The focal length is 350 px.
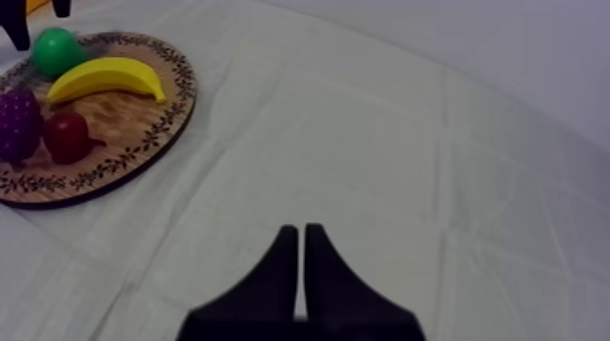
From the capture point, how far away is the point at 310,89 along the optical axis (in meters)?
0.452

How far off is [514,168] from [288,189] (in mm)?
324

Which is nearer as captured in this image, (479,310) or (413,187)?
(479,310)

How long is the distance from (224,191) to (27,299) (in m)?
0.209

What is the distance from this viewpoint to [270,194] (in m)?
0.329

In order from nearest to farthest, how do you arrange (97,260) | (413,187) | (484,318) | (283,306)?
(283,306) → (97,260) → (484,318) → (413,187)

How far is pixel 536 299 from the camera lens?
0.989 ft

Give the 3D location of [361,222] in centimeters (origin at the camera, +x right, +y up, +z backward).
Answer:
(4.4, -4.8, -32.9)

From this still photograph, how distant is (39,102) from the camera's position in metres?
0.341

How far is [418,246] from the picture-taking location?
32.3 centimetres

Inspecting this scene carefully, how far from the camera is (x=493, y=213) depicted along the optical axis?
14.71 inches

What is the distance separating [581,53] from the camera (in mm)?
502

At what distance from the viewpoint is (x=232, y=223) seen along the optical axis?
299 millimetres

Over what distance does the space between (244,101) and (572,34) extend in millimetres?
591

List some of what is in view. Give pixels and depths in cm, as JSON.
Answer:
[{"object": "table", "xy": [409, 136], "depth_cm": 43.2}]

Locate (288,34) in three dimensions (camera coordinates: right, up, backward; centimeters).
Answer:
(-4.3, 22.1, -53.5)

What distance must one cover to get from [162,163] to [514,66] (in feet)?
1.949

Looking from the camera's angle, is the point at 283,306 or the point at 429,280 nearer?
the point at 283,306
